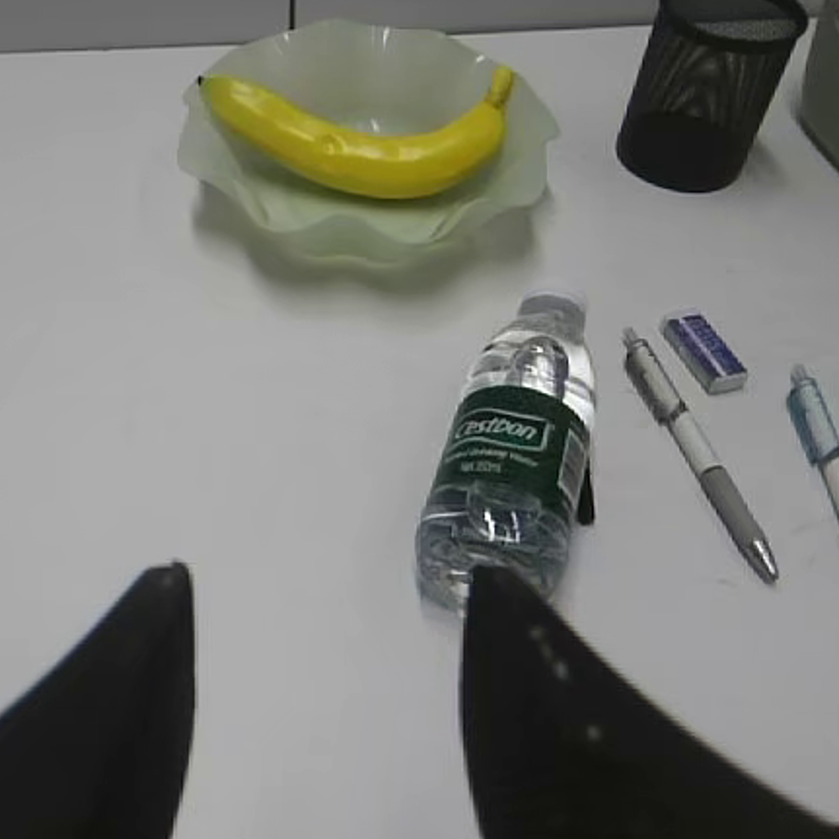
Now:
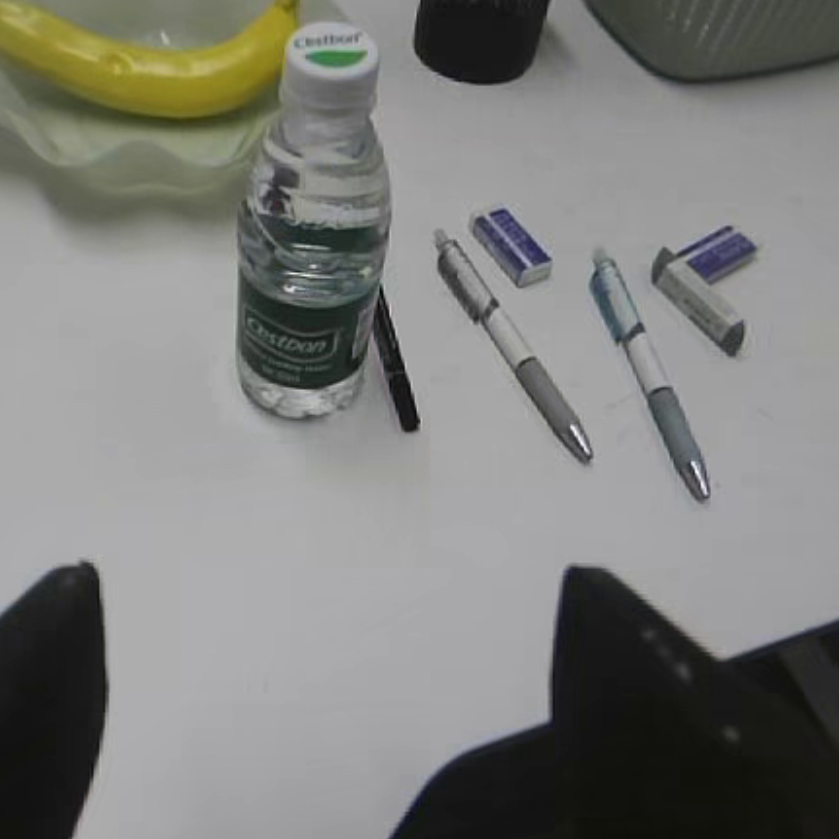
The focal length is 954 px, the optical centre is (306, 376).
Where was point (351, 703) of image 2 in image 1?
hidden
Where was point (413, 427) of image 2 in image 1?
[588, 521]
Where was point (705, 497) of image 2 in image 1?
out of view
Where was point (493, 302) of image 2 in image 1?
[681, 406]
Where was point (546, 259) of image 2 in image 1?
[741, 370]
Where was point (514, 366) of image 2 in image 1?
[699, 473]
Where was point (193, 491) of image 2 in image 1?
[360, 551]
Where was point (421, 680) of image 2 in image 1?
hidden
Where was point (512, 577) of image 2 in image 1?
[681, 688]
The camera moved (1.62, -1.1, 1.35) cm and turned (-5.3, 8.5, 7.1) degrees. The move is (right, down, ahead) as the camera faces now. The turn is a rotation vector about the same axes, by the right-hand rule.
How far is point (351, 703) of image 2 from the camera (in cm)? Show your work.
Same point in image 1: hidden, so can't triangulate
Depth ≈ 34.9 cm
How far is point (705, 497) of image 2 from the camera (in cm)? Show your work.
Same point in image 1: out of view, so can't triangulate
Depth ≈ 41.2 cm
